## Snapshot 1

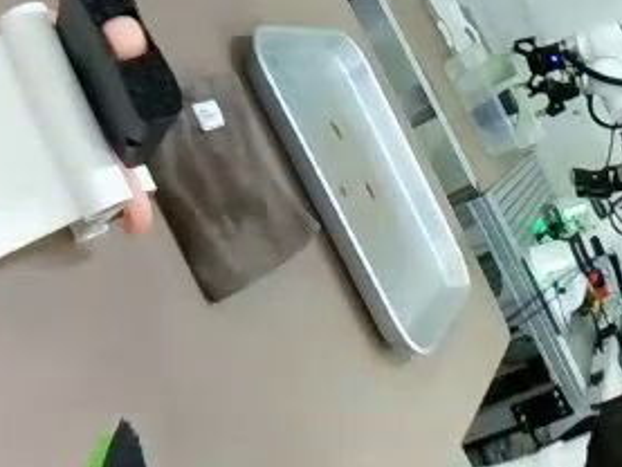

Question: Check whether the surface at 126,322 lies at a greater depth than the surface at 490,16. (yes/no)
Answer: No

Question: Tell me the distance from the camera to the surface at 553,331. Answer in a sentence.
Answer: The camera's distance to the surface at 553,331 comes out to 201.8 cm.

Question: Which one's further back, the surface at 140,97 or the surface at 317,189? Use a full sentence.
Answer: Of the surface at 140,97 and the surface at 317,189, the one sitting further away is the surface at 317,189.

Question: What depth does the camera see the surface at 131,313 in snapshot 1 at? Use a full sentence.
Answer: The surface at 131,313 in snapshot 1 sits 48.8 cm from the camera.

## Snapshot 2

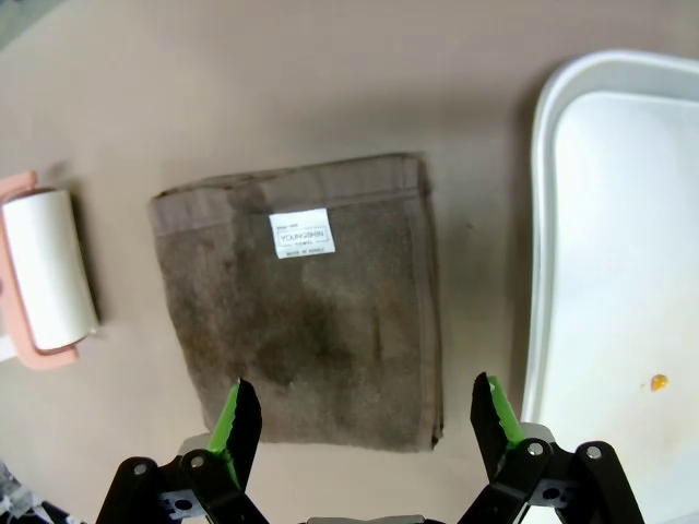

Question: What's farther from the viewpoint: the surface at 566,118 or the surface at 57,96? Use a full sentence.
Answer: Measured from the camera, the farther of the surface at 566,118 and the surface at 57,96 is the surface at 57,96.

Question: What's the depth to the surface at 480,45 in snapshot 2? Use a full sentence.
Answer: Looking through the camera, the surface at 480,45 in snapshot 2 is about 16.7 cm away.

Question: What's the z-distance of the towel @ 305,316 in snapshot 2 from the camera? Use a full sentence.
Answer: The z-distance from the camera to the towel @ 305,316 in snapshot 2 is 21.3 cm.

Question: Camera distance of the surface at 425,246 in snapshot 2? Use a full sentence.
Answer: The surface at 425,246 in snapshot 2 has a depth from the camera of 18.7 cm.

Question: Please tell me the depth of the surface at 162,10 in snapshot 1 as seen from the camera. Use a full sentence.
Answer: The surface at 162,10 in snapshot 1 lies at roughly 67.9 cm from the camera.

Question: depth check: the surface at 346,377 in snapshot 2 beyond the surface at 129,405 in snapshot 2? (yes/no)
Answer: No

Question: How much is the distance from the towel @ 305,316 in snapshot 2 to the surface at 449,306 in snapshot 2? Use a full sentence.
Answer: The real-world distance between the towel @ 305,316 in snapshot 2 and the surface at 449,306 in snapshot 2 is approximately 7.6 cm.

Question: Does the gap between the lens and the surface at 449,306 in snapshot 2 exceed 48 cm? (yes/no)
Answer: No

